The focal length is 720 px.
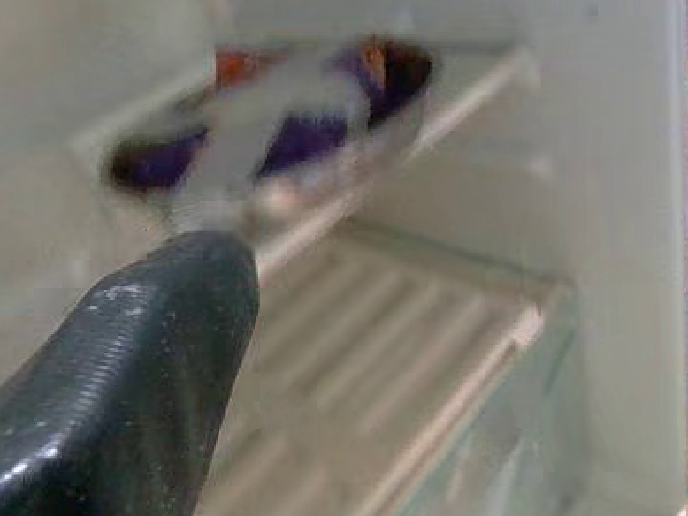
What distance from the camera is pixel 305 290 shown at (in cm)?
53.7

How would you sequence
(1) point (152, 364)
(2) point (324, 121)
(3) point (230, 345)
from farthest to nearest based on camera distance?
(2) point (324, 121) > (3) point (230, 345) > (1) point (152, 364)

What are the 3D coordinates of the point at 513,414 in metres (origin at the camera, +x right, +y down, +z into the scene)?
(0.112, 0.104, 0.470)

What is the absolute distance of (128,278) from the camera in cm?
8.1

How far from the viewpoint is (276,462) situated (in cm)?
41.8

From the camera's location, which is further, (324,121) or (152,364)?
(324,121)

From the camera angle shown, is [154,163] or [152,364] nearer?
[152,364]

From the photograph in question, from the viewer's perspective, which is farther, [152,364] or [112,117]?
[112,117]

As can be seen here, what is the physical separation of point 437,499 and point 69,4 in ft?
1.26

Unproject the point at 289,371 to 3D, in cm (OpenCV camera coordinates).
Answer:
(-3.5, 7.3, 47.3)

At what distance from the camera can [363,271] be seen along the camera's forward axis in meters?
0.54

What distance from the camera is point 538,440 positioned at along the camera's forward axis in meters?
0.52

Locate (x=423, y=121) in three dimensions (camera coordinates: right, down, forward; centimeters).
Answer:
(3.6, -6.3, 32.6)

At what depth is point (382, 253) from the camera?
0.55 m

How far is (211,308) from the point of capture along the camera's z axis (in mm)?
86

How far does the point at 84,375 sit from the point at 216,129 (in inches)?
11.04

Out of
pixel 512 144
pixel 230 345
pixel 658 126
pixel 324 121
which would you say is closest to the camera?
pixel 230 345

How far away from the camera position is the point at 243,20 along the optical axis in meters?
0.54

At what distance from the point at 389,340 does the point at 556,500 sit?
230 mm

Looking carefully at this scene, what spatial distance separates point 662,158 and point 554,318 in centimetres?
14.0

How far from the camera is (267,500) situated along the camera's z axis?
0.40 metres

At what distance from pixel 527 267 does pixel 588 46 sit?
0.18 m

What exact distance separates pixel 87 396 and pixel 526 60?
377 mm
